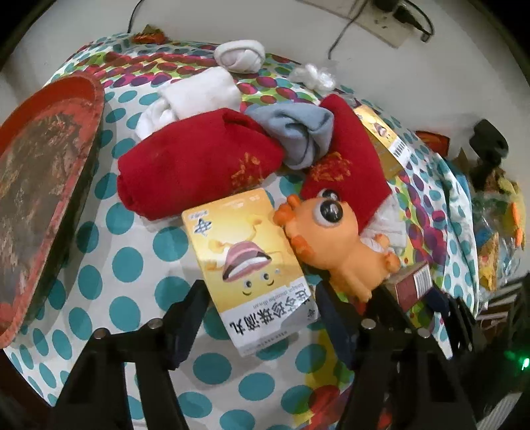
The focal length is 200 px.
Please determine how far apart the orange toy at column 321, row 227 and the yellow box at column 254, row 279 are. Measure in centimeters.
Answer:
4
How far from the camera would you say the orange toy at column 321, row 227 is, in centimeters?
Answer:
10
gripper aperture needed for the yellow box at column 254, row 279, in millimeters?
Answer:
48
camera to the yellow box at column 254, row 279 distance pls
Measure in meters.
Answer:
0.10
